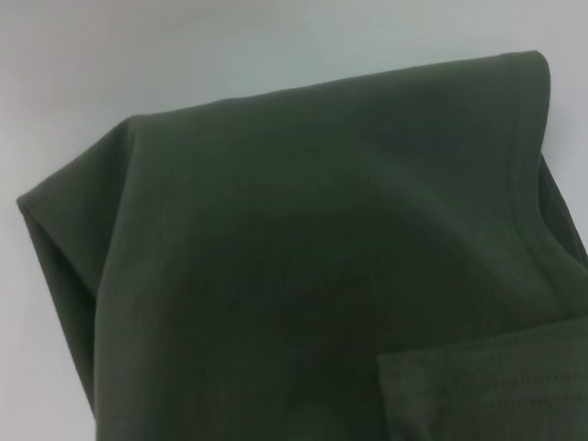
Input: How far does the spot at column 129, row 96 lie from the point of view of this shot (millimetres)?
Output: 248 millimetres
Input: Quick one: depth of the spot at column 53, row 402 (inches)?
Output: 8.4 inches
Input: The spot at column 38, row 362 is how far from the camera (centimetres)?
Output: 21.6 centimetres
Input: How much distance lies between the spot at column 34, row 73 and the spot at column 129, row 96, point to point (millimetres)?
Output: 40 millimetres
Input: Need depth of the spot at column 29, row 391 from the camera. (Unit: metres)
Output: 0.213 metres
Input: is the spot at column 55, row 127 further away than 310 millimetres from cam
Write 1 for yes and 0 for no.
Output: 0
